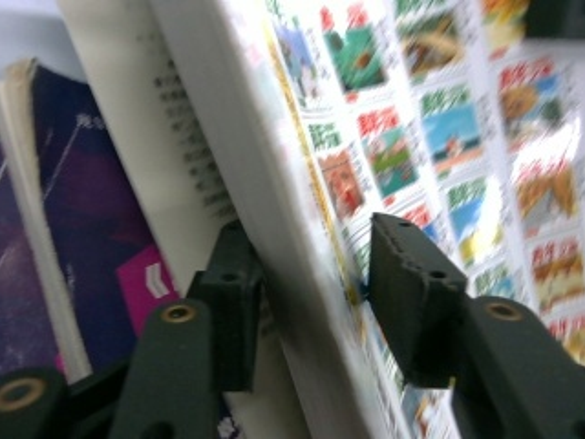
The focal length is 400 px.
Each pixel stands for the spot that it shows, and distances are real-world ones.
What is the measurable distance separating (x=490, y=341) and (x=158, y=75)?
0.09 metres

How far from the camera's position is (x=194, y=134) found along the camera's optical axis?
0.10 metres

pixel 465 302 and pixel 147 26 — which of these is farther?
pixel 147 26

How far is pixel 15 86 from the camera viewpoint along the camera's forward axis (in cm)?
9.9

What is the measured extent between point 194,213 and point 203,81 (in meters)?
0.03

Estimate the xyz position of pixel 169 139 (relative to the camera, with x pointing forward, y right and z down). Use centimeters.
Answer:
(9.8, -3.1, -2.0)

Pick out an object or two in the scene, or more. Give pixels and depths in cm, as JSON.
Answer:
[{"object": "purple book", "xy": [77, 227], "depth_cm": 10.2}]

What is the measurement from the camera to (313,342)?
83mm

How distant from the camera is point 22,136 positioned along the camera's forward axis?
0.324 ft

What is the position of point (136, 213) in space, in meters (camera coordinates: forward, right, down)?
(0.107, -0.043, -0.002)

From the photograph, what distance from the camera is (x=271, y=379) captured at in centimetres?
9.5

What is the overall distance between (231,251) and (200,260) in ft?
0.05

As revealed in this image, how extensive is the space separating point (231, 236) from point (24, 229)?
5.7 centimetres

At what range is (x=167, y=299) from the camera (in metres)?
0.11

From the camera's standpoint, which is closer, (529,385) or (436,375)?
(529,385)

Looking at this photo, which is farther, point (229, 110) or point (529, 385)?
point (229, 110)

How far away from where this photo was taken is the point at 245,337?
74 mm

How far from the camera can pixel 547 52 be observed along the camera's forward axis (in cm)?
17.0
